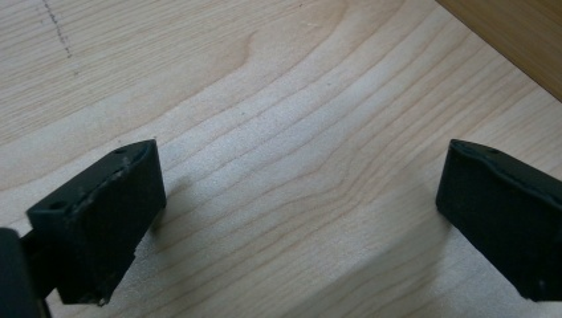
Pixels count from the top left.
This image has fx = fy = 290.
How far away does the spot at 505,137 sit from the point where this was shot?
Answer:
105 millimeters
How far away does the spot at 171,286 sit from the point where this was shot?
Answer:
85 millimeters
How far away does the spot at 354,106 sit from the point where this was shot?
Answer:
109 millimeters
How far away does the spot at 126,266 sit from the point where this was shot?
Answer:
69 millimeters
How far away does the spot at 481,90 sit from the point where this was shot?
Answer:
112 millimeters
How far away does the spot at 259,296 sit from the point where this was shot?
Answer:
84 millimeters
